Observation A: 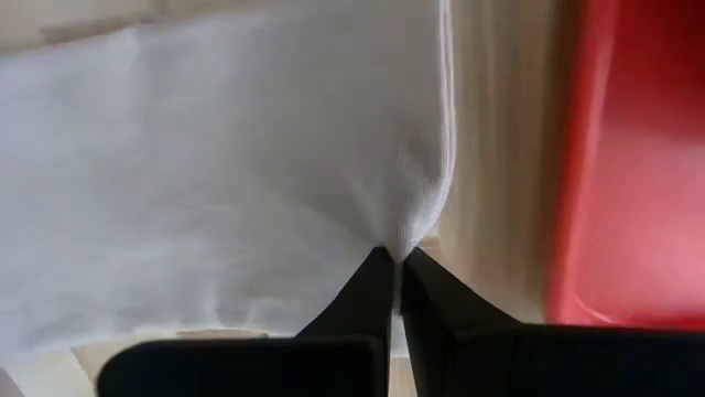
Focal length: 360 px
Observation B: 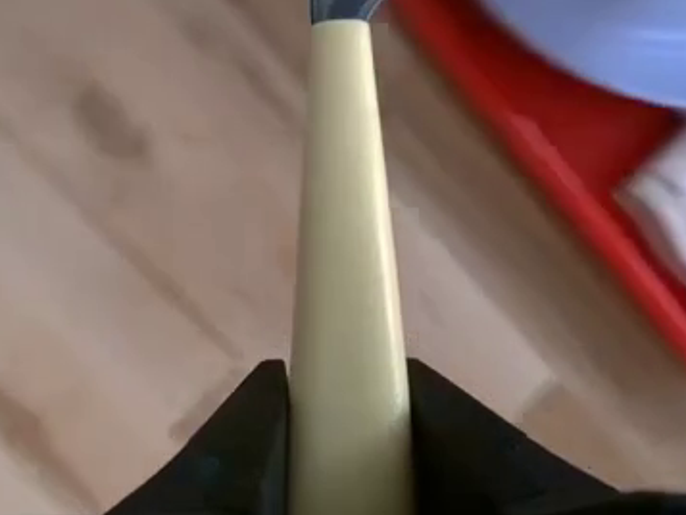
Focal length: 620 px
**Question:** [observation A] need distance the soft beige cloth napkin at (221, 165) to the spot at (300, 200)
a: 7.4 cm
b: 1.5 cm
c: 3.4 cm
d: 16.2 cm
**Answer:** c

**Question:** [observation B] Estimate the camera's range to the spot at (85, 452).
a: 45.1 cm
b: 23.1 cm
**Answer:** b

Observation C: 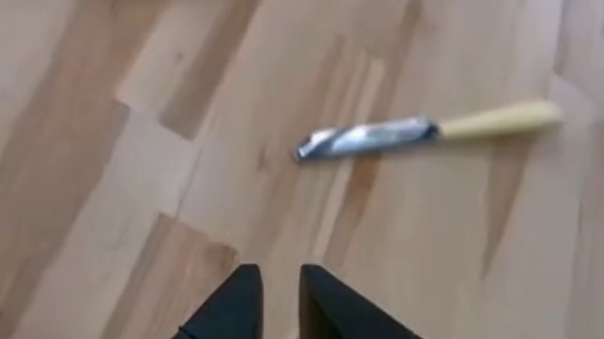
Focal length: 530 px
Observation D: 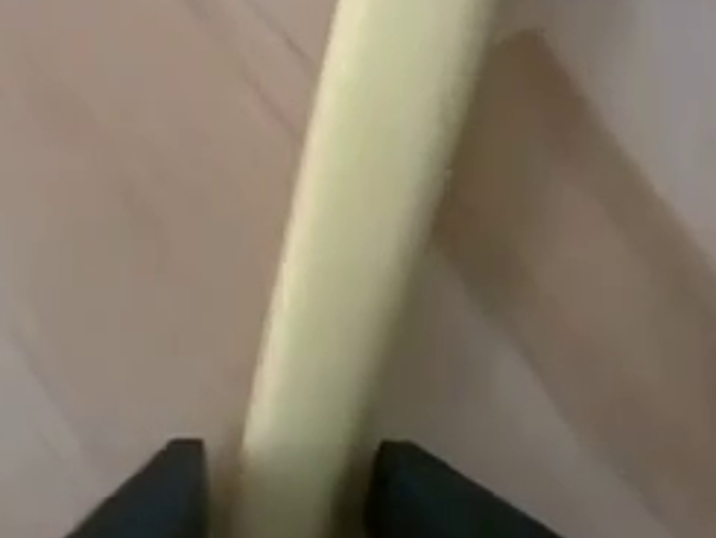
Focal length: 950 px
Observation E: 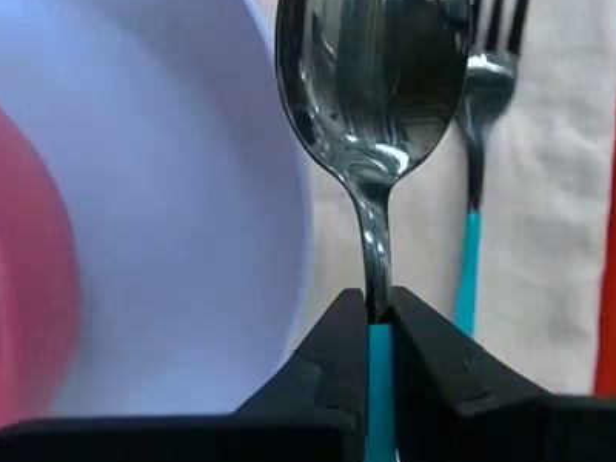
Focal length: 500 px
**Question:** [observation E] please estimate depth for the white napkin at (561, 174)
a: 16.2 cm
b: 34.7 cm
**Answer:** a

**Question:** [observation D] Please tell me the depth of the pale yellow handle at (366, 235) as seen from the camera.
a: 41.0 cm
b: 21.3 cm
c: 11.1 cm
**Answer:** c

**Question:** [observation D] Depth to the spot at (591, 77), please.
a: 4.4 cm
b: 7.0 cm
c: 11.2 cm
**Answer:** c

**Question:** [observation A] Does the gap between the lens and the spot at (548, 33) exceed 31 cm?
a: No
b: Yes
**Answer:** a

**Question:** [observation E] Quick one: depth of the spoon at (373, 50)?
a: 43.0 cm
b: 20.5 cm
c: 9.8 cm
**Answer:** c

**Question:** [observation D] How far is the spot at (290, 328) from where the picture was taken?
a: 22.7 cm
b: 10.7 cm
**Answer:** b

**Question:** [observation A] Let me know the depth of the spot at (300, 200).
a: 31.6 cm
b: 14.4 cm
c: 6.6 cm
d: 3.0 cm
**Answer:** b

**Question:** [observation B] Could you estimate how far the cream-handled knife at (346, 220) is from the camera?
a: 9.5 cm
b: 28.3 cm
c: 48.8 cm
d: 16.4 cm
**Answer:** a

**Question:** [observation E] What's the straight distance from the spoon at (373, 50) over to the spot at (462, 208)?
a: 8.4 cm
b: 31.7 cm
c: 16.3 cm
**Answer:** a

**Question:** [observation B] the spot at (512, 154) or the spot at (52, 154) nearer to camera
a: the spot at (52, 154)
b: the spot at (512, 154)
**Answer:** a

